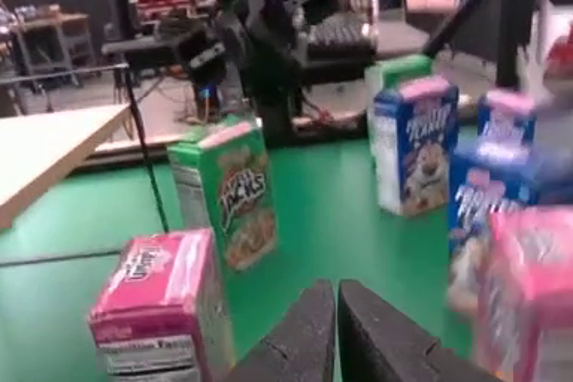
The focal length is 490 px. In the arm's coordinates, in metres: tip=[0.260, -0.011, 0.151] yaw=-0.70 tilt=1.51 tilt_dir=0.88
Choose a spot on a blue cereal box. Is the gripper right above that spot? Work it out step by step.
Blue cereal box: pixel (417, 115)
Going straight down, the gripper lands: below the image
Error right in the image ~ 0.103 m
Error up in the image ~ 0.363 m
Image right, in the arm's axes = (cos(yaw), sin(yaw)) = (cos(-0.70), sin(-0.70)) = (0.765, -0.644)
Image up, in the arm's axes = (-sin(yaw), cos(yaw)) = (0.644, 0.765)
Move = error right * image right + error up * image up = 0.103 * (0.765, -0.644) + 0.363 * (0.644, 0.765) = (0.313, 0.211) m
New position = tip + move = (0.260, -0.011) + (0.313, 0.211) = (0.573, 0.200) m
Length of the move = sqrt(0.313**2 + 0.211**2) = 0.377 m
Lined up (within 0.02 m)? 0.377 >= 0.02, so no
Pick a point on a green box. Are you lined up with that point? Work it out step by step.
Green box: pixel (218, 158)
Going straight down, the gripper lands: below the image
Error right in the image ~ -0.075 m
Error up in the image ~ 0.280 m
Image right, in the arm's axes = (cos(yaw), sin(yaw)) = (cos(-0.70), sin(-0.70)) = (0.765, -0.644)
Image up, in the arm's axes = (-sin(yaw), cos(yaw)) = (0.644, 0.765)
Move = error right * image right + error up * image up = -0.075 * (0.765, -0.644) + 0.280 * (0.644, 0.765) = (0.123, 0.263) m
New position = tip + move = (0.260, -0.011) + (0.123, 0.263) = (0.383, 0.252) m
Length of the move = sqrt(0.123**2 + 0.263**2) = 0.290 m
Lined up (within 0.02 m)? 0.290 >= 0.02, so no
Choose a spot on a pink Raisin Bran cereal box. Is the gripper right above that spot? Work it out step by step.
Pink Raisin Bran cereal box: pixel (570, 305)
Going straight down, the gripper lands: below the image
Error right in the image ~ 0.080 m
Error up in the image ~ 0.043 m
Image right, in the arm's axes = (cos(yaw), sin(yaw)) = (cos(-0.70), sin(-0.70)) = (0.765, -0.644)
Image up, in the arm's axes = (-sin(yaw), cos(yaw)) = (0.644, 0.765)
Move = error right * image right + error up * image up = 0.080 * (0.765, -0.644) + 0.043 * (0.644, 0.765) = (0.089, -0.019) m
New position = tip + move = (0.260, -0.011) + (0.089, -0.019) = (0.349, -0.030) m
Length of the move = sqrt(0.089**2 + (-0.019)**2) = 0.091 m
Lined up (within 0.02 m)? 0.091 >= 0.02, so no
